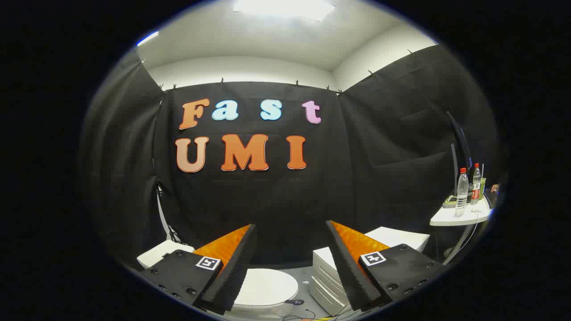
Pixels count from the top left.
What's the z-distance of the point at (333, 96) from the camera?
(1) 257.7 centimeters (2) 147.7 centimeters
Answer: 2
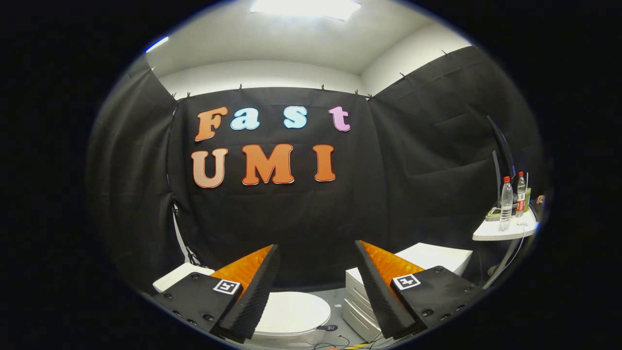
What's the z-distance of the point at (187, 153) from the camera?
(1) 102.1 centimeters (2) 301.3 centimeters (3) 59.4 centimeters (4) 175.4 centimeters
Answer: 1
